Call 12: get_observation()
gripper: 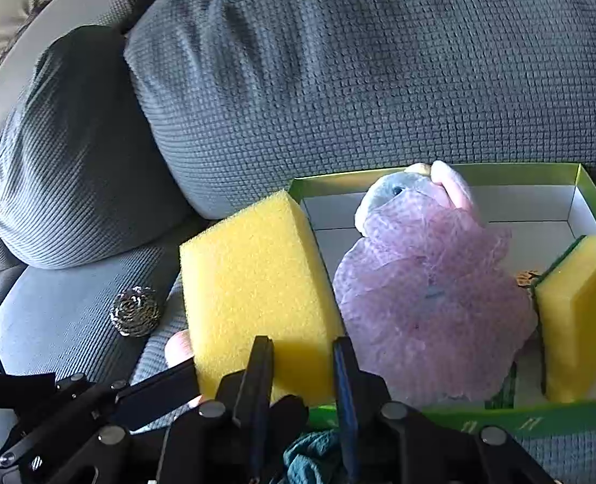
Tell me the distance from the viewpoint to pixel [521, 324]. I'd say 13.9 centimetres.
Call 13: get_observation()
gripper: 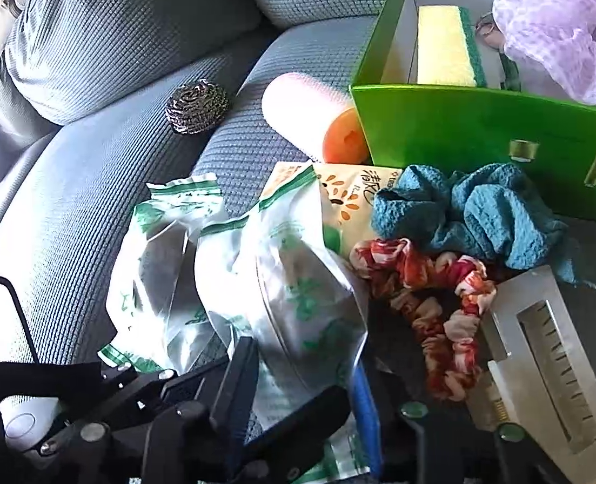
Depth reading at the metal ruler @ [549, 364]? Around 8.5 centimetres.
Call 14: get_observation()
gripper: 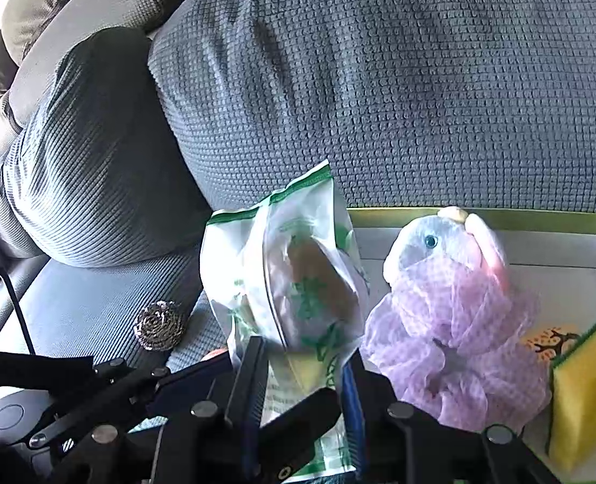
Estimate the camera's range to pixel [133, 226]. That's 41.4 centimetres.
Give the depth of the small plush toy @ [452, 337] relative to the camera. It's about 15.3 centimetres away.
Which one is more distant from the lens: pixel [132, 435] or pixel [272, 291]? Pixel [272, 291] sits farther back.
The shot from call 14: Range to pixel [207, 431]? Estimated at 6.9 centimetres.
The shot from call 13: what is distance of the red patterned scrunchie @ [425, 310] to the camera The camera is 11.7 centimetres from the red patterned scrunchie @ [425, 310].
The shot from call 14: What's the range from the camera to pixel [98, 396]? Its depth is about 10.8 centimetres.
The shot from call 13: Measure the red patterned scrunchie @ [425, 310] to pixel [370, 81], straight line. The distance is about 9.7 centimetres.
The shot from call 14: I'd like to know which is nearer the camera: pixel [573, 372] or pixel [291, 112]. Pixel [573, 372] is the nearer one.
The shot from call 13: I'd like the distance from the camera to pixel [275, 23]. 34.8 centimetres, roughly.
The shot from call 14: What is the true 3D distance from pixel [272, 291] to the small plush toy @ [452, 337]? Looks like 10.3 centimetres.
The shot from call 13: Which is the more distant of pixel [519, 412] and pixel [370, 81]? Farther: pixel [370, 81]
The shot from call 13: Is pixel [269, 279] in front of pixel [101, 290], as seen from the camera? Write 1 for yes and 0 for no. 1
